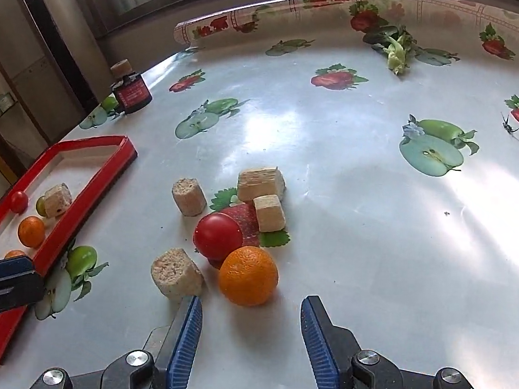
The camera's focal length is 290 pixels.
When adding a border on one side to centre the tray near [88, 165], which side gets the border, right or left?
left
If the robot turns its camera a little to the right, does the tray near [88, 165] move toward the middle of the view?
no
